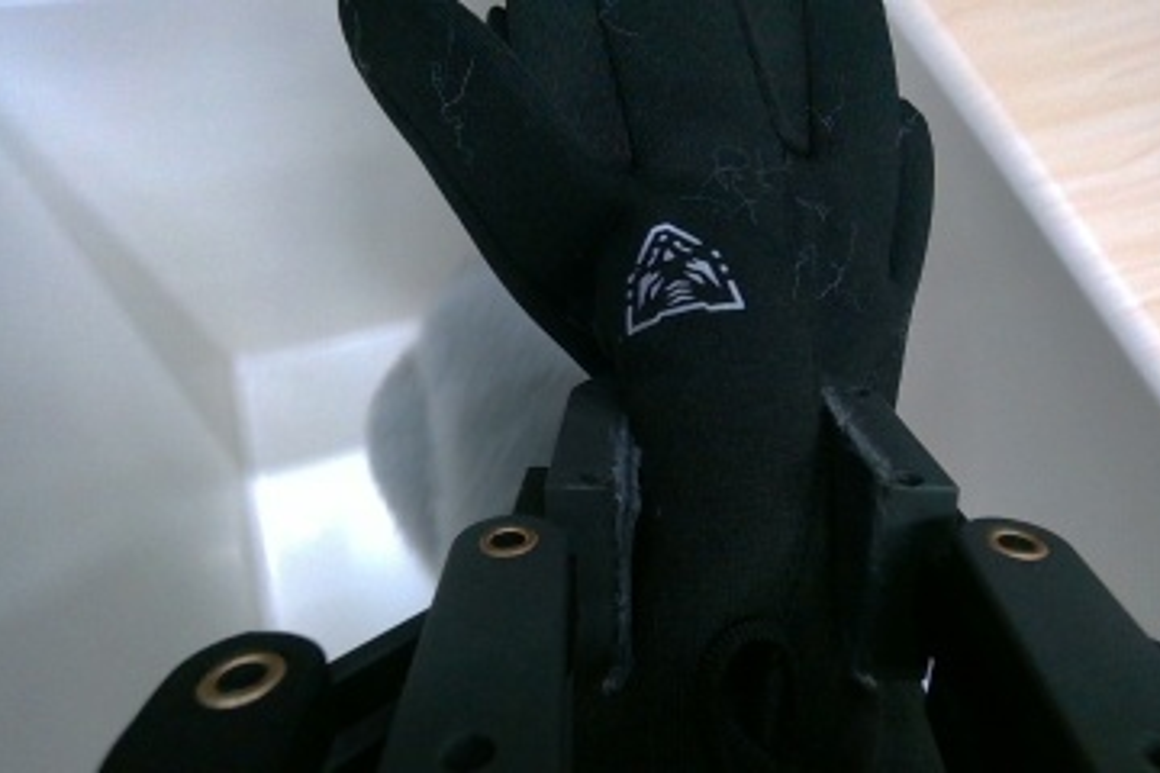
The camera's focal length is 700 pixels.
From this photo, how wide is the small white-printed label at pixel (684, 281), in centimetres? approx. 1.3 centimetres
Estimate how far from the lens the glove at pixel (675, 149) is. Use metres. approx. 0.110 metres
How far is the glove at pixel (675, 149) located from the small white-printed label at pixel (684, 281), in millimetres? approx. 29 millimetres
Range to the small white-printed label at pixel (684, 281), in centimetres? approx. 9.4 centimetres
